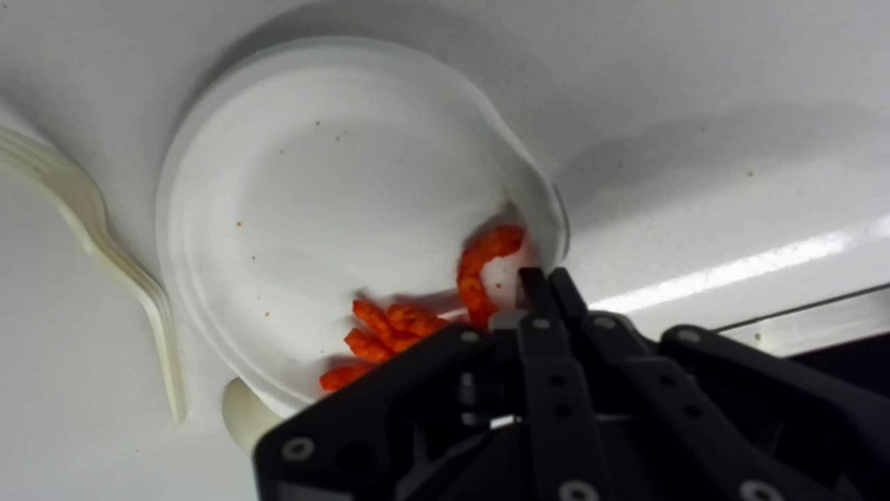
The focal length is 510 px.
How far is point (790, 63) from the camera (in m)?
0.15
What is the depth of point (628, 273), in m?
0.18
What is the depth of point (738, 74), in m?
0.15
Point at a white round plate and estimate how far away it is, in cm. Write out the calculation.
Position in the image: (348, 195)
Edges: (261, 56), (395, 294)
Apparent size = √((395 − 261)² + (294 − 56)²) = 273 px
True size ≈ 9.0 cm
Depth = focal length × true size ÷ apparent size = 510 × 9.0 ÷ 273 = 16.8 cm
